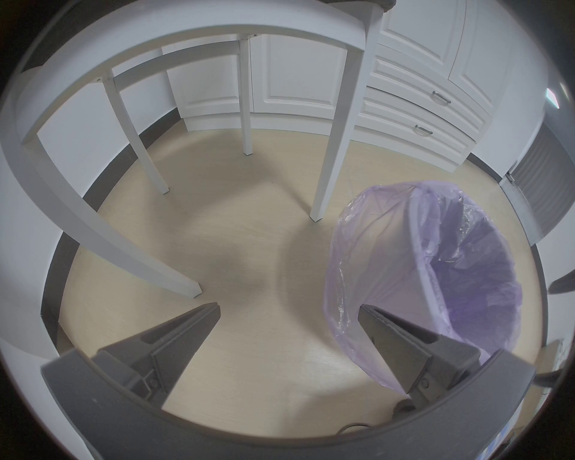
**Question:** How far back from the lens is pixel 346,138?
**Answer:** Approximately 8.2 in

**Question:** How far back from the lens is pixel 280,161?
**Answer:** Approximately 20.7 in

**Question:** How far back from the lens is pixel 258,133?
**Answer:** Approximately 25.3 in

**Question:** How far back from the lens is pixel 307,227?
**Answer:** Approximately 15.1 in

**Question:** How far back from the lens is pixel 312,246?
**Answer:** Approximately 14.1 in

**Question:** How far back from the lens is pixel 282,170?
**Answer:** Approximately 19.6 in

